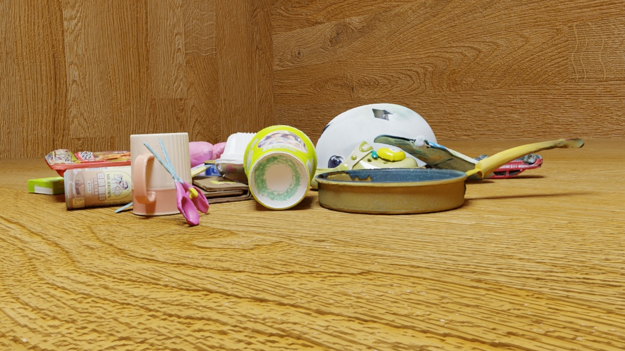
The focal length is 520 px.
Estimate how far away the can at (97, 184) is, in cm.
78.1
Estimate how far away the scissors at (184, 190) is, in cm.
62.6
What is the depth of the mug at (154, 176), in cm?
69.5
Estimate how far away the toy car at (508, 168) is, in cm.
93.4
